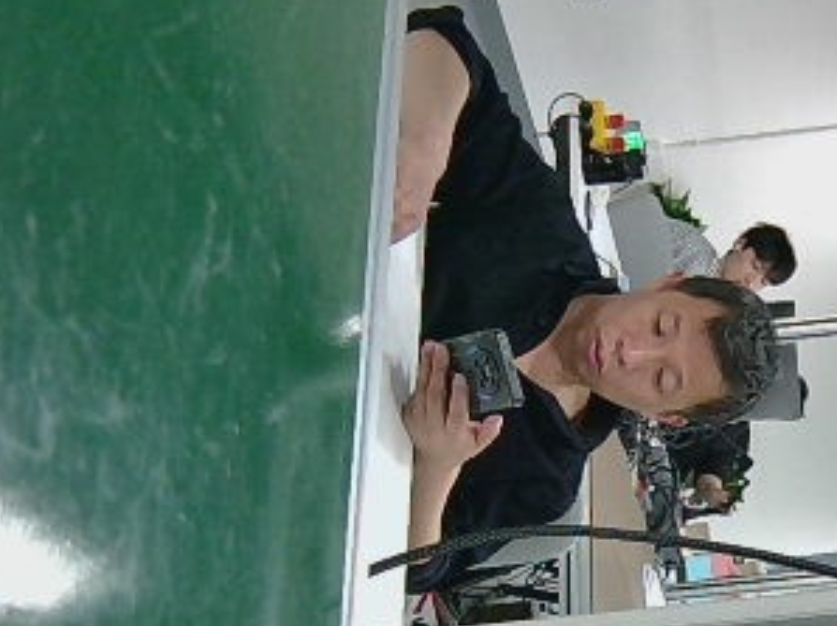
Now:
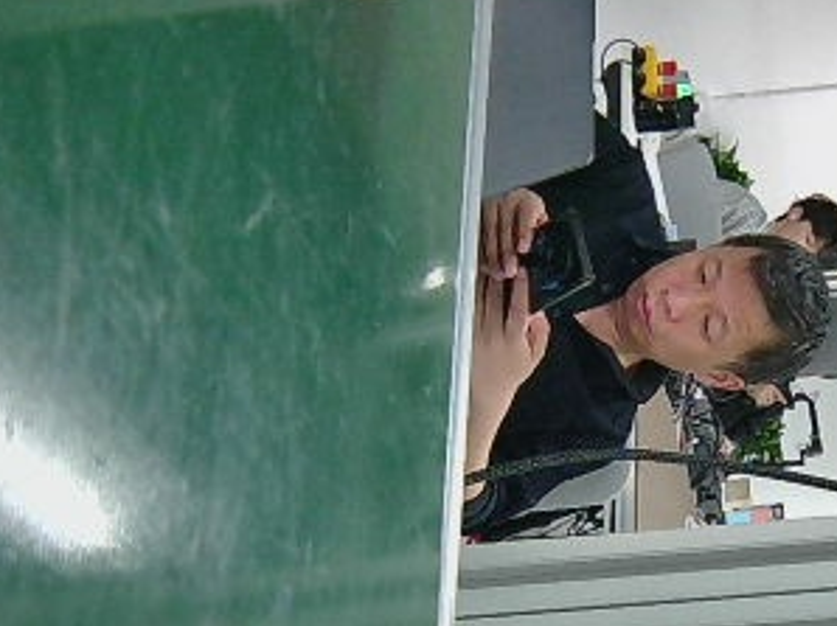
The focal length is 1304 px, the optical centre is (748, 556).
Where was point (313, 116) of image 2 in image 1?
[184, 246]
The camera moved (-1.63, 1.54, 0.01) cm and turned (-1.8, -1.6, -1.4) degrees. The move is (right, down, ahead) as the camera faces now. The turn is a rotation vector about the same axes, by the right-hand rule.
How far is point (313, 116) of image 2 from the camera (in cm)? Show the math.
Same point in image 1: (184, 246)
Lens distortion: small
Without the rotation = (184, 246) rotated by (1.8, 1.6, 1.4) degrees = (231, 193)
Parallax in x = 231 - 313 = -82 px
Pixels from centre = 231 - 748 = -517 px
Depth = (focal length · move right - pixels from centre · move ahead) / parallax = (1304 · (-1.63) - (-517) · 0.01) / (-82) = (-2125.52 - (-5.17)) / (-82) = -2120.35 / (-82) = 25.9 cm
